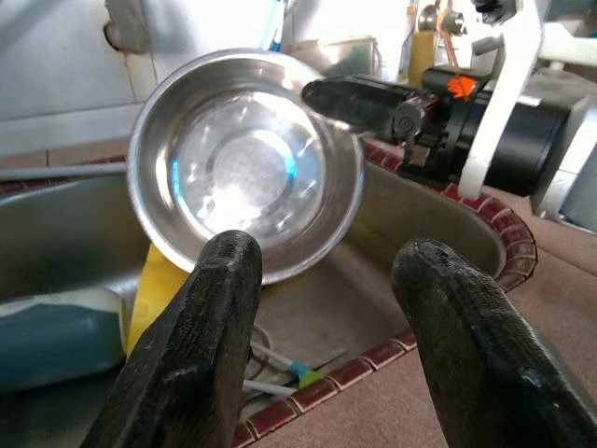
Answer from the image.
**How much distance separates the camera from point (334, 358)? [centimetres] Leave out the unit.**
37.3

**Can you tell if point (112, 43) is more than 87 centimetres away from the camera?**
Nope.

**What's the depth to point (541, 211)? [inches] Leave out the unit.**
6.7

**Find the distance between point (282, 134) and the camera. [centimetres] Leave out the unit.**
27.2

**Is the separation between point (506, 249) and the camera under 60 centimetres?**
Yep.

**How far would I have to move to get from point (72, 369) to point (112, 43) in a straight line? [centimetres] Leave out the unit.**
33.1

